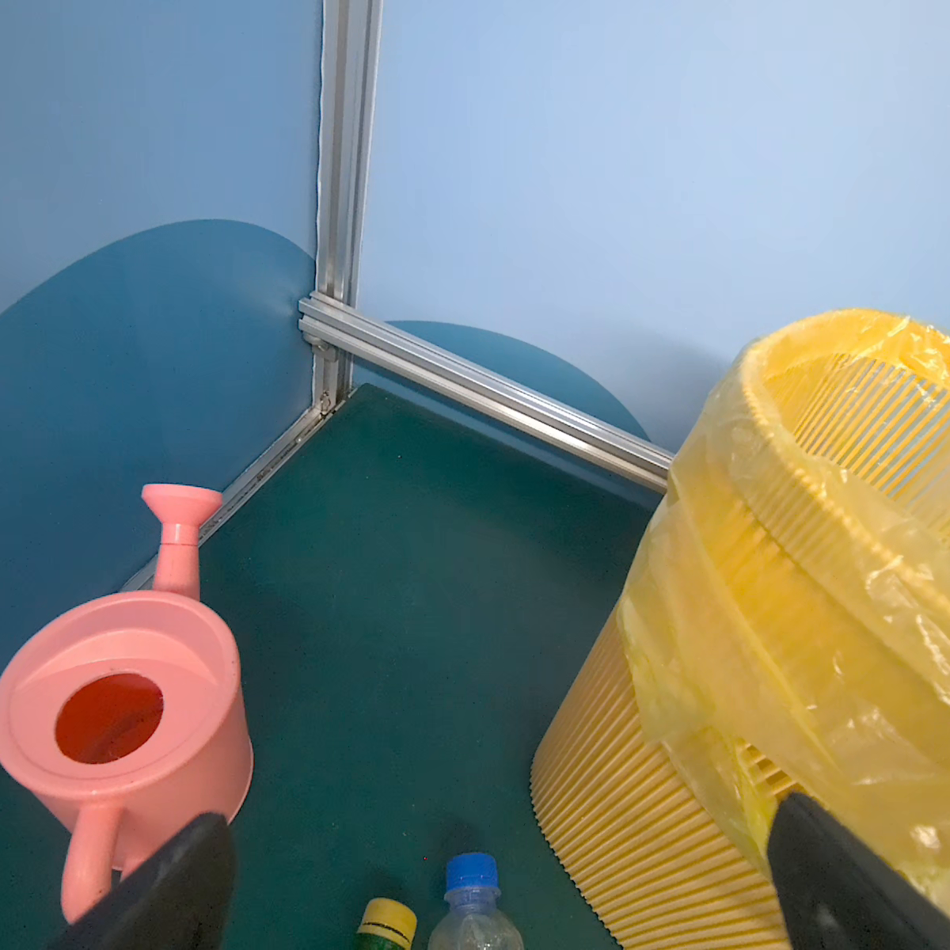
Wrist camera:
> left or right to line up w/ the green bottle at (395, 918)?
left
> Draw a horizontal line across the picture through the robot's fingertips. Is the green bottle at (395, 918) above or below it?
below
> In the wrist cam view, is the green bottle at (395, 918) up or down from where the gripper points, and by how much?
down: 22 cm
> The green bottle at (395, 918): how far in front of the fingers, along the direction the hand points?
about 11 cm
